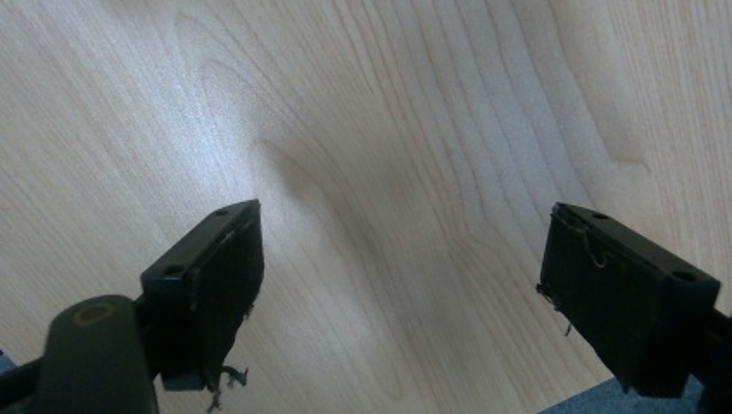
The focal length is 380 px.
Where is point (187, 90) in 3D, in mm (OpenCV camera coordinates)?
(-60, -39, 125)

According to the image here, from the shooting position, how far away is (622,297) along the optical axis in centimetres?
7.1

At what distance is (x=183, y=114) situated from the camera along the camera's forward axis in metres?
0.127

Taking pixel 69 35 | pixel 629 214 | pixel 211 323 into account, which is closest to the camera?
pixel 211 323

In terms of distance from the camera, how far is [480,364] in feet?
0.550

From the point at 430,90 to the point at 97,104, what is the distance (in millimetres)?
112

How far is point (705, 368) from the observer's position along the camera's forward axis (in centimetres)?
6.3

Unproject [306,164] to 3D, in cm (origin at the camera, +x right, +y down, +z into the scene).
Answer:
(-2.1, -1.5, 13.5)

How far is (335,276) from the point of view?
0.487 feet

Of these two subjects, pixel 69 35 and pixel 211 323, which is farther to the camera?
pixel 69 35

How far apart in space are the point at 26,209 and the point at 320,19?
121 mm

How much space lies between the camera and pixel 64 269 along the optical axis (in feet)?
0.451

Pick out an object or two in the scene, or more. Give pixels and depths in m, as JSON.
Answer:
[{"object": "wooden table", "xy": [389, 130], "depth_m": 0.135}]

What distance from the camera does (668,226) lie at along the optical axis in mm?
157

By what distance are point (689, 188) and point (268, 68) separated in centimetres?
17.3

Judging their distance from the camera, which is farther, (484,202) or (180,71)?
(484,202)

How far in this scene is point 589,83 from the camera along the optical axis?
137 millimetres

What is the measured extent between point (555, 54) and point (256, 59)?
0.342 ft
